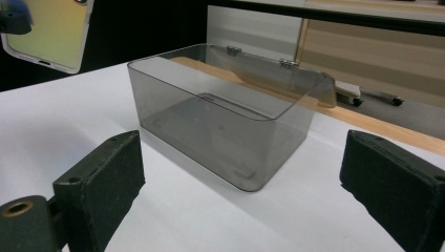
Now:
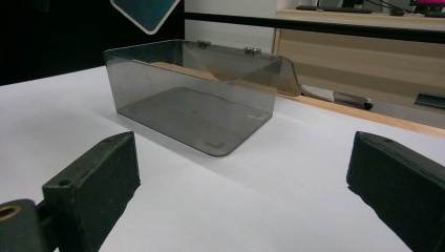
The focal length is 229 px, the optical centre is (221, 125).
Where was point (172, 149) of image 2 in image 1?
[200, 178]
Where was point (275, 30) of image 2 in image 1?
[303, 19]
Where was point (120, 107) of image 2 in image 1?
[143, 118]
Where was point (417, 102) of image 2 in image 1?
out of view
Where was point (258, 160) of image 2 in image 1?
[294, 198]
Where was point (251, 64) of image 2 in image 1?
[286, 78]
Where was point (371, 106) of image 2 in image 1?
[400, 102]
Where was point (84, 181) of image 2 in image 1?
on the gripper
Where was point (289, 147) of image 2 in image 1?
[327, 182]
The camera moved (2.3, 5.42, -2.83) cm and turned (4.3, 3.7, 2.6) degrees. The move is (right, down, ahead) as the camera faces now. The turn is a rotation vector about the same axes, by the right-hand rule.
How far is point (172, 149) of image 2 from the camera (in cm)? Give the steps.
Same point in image 1: (200, 178)
Lens distortion: small
Corrected for the turn = (200, 178) rotated by (-4.3, -3.7, -2.6) degrees = (187, 198)
Disparity in y = 198 − 149 = 49 px
Pixels from centre = 198 − 125 = 73 px
Depth = (focal length × move down − pixels from centre × move ahead) ÷ disparity = (229 × 5.42 − 73 × (-2.83)) ÷ 49 = (1241.18 − (-206.59)) ÷ 49 = 1447.77 ÷ 49 = 29.5 cm
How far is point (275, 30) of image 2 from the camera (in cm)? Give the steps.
Same point in image 1: (303, 19)
Lens distortion: small
Corrected for the turn = (303, 19) rotated by (-4.3, -3.7, -2.6) degrees = (280, 38)
Disparity in y = 38 − 30 = 8 px, too small to triangulate
Depth ≈ 141.7 cm
